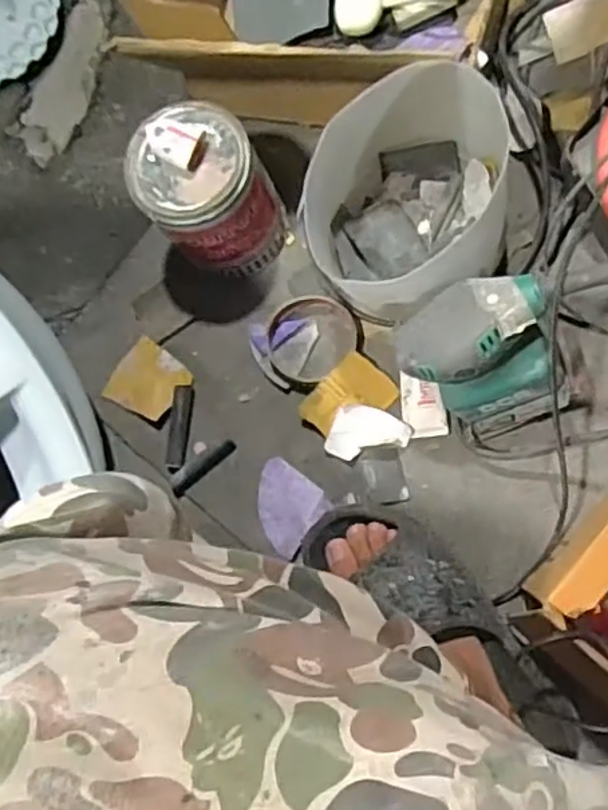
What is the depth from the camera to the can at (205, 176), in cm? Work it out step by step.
Edges: (162, 108), (250, 274)
True size across the line of sight ≈ 16.5 cm
Apparent size = √((250 − 162)² + (274 − 108)²) = 188 px
Focal length ≈ 750 px
Distance from the camera = focal length × true size / apparent size = 750 × 16.5 / 188 = 65.8 cm
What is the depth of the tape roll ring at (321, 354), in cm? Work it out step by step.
Edges: (268, 331), (359, 331)
True size across the line of sight ≈ 8.3 cm
Apparent size = 359 − 268 = 91 px
Distance from the camera = focal length × true size / apparent size = 750 × 8.3 / 91 = 68.4 cm
